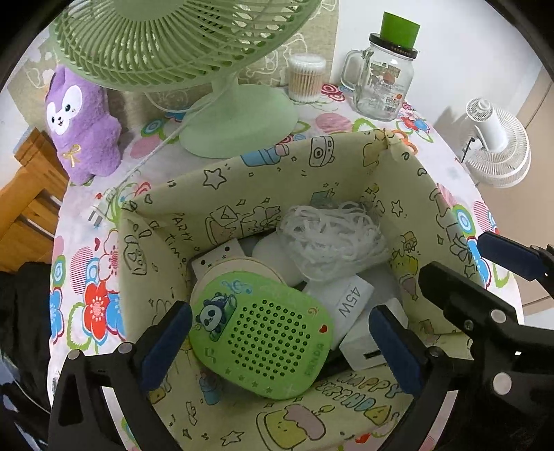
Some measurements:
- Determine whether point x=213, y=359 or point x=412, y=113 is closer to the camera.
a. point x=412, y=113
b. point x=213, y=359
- b.
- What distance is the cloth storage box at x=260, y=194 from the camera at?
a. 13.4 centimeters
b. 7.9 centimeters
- a.
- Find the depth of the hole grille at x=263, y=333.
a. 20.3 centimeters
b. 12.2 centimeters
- b.
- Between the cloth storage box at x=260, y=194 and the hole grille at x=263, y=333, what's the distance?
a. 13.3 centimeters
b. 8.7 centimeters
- b.
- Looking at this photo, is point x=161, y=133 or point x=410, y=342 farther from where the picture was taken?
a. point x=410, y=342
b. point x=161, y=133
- b.
